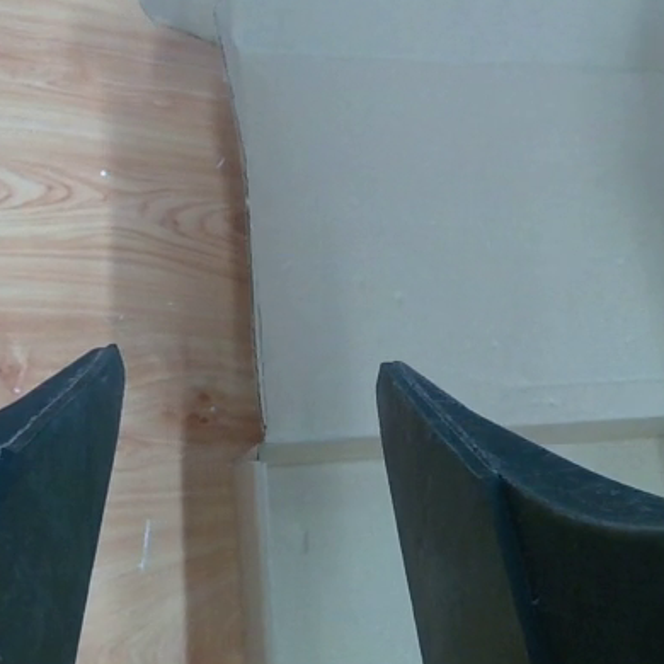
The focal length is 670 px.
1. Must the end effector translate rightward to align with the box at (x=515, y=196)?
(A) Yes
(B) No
A
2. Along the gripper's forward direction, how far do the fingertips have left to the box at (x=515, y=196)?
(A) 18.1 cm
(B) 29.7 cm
A
